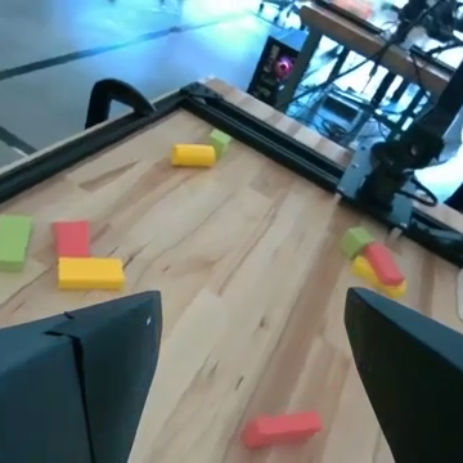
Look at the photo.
Is the red block near <287, 428> right or left of the gripper's fingertips from this viewpoint?
A: right
B: left
A
On which side of the gripper does the green block near <13, 230> appear in the picture, right or left?
A: left
B: right
A
gripper goes 24 inches forward, fingertips short of the green block near <13, 230>?
A: Yes
B: No
B
